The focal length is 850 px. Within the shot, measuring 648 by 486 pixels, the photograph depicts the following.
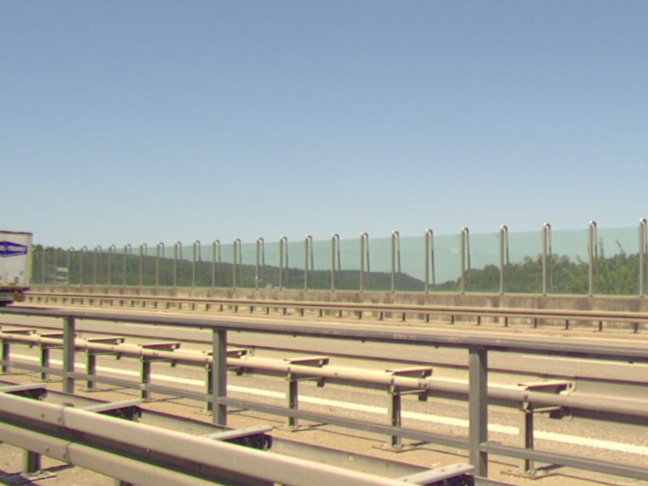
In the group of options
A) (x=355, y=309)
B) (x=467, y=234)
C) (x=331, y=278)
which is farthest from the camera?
(x=331, y=278)

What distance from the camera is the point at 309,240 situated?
40416mm

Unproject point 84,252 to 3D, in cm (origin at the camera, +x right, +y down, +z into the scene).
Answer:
(-1496, 65, 5965)

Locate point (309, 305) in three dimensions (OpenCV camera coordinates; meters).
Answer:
(-0.49, 2.76, 39.72)

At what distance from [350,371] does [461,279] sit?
25.1 metres

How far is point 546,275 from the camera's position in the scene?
29.2m

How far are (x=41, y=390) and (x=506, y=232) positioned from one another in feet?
74.2

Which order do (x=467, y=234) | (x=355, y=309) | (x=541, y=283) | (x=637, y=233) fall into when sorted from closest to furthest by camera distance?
1. (x=637, y=233)
2. (x=541, y=283)
3. (x=467, y=234)
4. (x=355, y=309)

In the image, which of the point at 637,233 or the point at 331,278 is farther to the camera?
the point at 331,278

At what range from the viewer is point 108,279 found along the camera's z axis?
184ft

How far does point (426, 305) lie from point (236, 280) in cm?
1406

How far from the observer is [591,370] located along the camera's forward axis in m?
14.5

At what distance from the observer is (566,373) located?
544 inches

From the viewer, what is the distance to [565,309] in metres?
28.2

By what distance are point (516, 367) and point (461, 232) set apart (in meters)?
17.4

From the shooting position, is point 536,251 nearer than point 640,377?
No

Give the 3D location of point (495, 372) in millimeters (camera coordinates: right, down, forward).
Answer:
(2916, 2138, 14187)

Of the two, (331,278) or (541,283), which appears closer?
(541,283)

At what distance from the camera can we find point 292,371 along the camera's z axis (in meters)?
7.58

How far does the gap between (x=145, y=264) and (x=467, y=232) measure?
84.5ft

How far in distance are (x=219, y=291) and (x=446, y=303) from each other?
1653 centimetres

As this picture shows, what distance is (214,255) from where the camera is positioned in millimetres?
46765

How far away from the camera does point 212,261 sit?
153 feet
